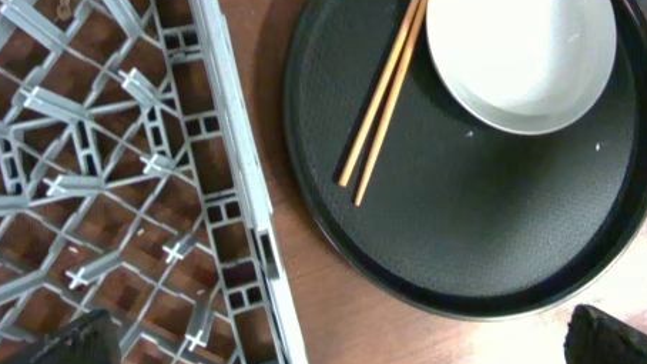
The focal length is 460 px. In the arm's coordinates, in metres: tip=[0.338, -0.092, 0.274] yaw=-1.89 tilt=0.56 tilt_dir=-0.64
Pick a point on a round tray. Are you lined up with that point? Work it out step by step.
Round tray: at (461, 226)
Going straight down, the gripper lands at: (282, 248)
Error right in the image ≈ 0.162 m
Error up in the image ≈ 0.008 m
Image right, in the arm's axes = (cos(yaw), sin(yaw)) = (cos(-1.89), sin(-1.89)) = (-0.314, -0.949)
Image up, in the arm's axes = (-sin(yaw), cos(yaw)) = (0.949, -0.314)
Move = error right · image right + error up · image up = 0.162 · (-0.314, -0.949) + 0.008 · (0.949, -0.314) = (-0.043, -0.156) m
Target = tip + move = (0.338, -0.092) + (-0.043, -0.156) = (0.295, -0.248) m
Length of the move = √((-0.043)² + (-0.156)²) = 0.162 m
Lined up (within 0.02 m)? 0.162 ≥ 0.02, so no
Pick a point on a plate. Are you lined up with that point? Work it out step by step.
Plate: at (525, 27)
Going straight down, the gripper lands at: (282, 248)
Error right in the image ≈ 0.225 m
Error up in the image ≈ 0.190 m
Image right, in the arm's axes = (cos(yaw), sin(yaw)) = (cos(-1.89), sin(-1.89)) = (-0.314, -0.949)
Image up, in the arm's axes = (-sin(yaw), cos(yaw)) = (0.949, -0.314)
Move = error right · image right + error up · image up = 0.225 · (-0.314, -0.949) + 0.190 · (0.949, -0.314) = (0.110, -0.273) m
Target = tip + move = (0.338, -0.092) + (0.110, -0.273) = (0.448, -0.365) m
Length of the move = √(0.110² + (-0.273)²) = 0.294 m
Lined up (within 0.02 m)? 0.294 ≥ 0.02, so no
